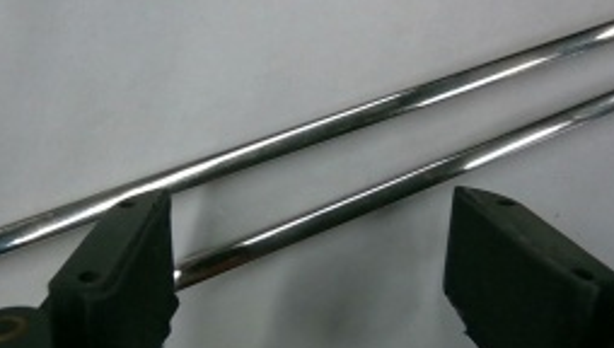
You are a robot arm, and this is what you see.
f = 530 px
Distance from the spot at pixel (x=366, y=271) to the spot at pixel (x=475, y=221)? (Unit: centimeters) Round it.
About 4 cm.
Tell me which of the spot at pixel (x=180, y=126) and the spot at pixel (x=475, y=221) is more distant from the lens.
The spot at pixel (x=180, y=126).
please estimate depth for the spot at pixel (x=47, y=242)
(Unit: centimeters) Round it.
About 12 cm.
